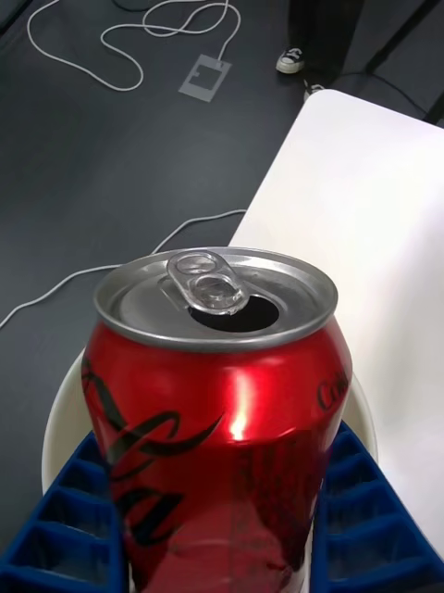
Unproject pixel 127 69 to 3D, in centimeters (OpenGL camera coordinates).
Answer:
(-43.4, 106.2, -167.6)

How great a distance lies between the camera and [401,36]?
4.178ft

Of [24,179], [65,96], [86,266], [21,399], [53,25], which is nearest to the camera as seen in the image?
[21,399]

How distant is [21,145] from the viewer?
1.556 metres

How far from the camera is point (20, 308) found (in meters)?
1.309

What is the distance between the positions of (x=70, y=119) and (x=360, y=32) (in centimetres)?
141.3

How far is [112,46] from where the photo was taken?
172.5cm

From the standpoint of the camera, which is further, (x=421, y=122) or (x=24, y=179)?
(x=24, y=179)

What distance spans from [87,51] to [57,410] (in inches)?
79.64

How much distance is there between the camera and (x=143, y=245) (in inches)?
54.16

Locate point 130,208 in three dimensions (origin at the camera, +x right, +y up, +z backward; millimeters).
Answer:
(-353, 353, -1430)

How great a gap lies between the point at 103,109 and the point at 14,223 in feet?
2.103

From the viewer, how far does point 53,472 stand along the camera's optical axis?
0.722 feet

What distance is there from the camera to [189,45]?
171.7cm

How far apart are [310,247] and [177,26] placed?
1796mm

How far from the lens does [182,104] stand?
1.598 meters

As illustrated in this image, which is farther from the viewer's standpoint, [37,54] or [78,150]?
[37,54]
